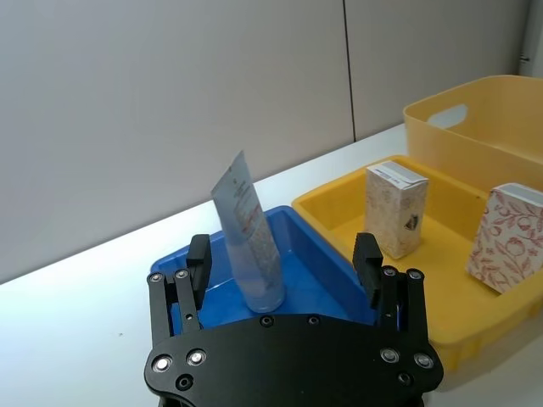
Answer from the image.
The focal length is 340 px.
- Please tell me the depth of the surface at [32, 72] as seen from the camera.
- ~36.4 cm.
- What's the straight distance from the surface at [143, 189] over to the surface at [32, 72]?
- ~19.2 cm.
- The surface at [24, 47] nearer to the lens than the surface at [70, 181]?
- Yep.
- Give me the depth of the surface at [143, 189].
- ~49.0 cm.
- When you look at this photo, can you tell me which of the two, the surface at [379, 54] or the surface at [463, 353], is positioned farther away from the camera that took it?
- The surface at [379, 54].
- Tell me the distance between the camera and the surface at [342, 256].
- ~30.7 cm.
